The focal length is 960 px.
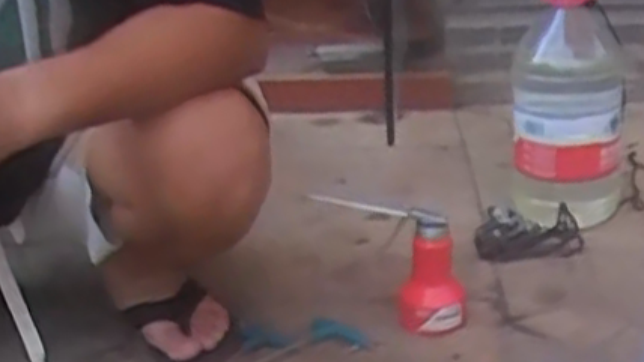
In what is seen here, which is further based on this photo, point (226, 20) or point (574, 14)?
point (574, 14)

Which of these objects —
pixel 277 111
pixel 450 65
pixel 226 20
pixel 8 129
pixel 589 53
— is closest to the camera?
pixel 8 129

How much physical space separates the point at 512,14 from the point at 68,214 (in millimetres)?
1182

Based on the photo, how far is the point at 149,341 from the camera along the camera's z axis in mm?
1057

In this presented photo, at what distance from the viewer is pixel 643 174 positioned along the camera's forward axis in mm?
1500

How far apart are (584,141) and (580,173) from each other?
0.154ft

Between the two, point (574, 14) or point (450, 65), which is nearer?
point (574, 14)

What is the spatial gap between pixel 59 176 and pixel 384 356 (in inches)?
15.54

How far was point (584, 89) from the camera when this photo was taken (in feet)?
4.205

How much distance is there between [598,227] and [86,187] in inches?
28.56

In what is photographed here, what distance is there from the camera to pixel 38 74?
2.259ft

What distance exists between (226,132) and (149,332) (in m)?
0.333

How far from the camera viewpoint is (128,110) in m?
0.766

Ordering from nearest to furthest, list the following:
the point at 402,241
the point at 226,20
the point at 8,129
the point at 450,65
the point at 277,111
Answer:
the point at 8,129
the point at 226,20
the point at 402,241
the point at 277,111
the point at 450,65

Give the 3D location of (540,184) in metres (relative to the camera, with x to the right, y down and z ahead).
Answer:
(0.315, 0.004, 1.368)

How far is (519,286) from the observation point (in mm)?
1173

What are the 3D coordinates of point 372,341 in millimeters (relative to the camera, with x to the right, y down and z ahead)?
(56, 180, 1072)

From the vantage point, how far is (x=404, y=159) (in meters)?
1.574

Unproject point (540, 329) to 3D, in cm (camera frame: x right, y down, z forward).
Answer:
(24.9, 17.0, 108.2)

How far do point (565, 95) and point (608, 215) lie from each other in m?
0.182

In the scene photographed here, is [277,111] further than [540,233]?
Yes

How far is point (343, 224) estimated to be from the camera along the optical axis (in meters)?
1.303

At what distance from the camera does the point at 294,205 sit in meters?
1.288
